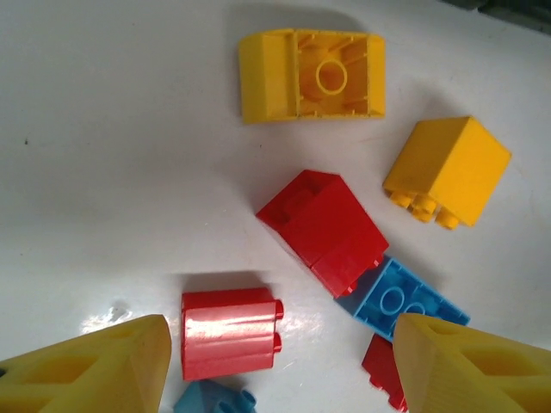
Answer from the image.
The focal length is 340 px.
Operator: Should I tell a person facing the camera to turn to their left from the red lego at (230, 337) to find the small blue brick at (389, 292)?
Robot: yes
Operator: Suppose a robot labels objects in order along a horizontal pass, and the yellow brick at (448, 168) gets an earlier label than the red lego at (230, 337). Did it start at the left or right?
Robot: right
